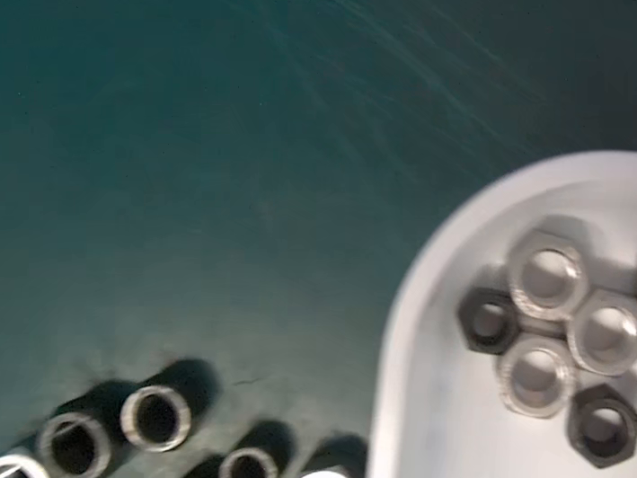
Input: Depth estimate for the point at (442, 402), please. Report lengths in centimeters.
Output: Looks like 18.4 centimeters.
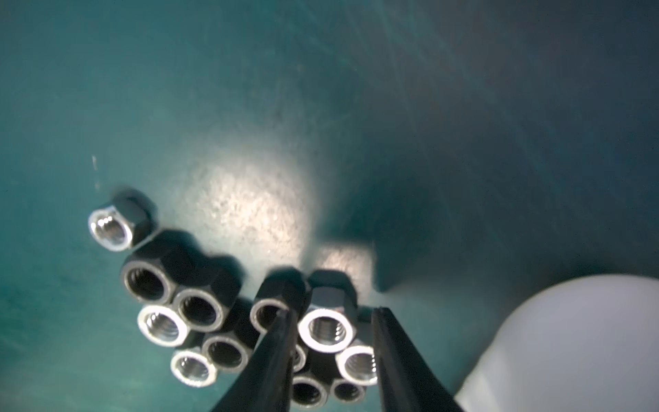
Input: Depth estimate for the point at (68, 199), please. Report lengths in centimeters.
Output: Looks like 10.4 centimeters.
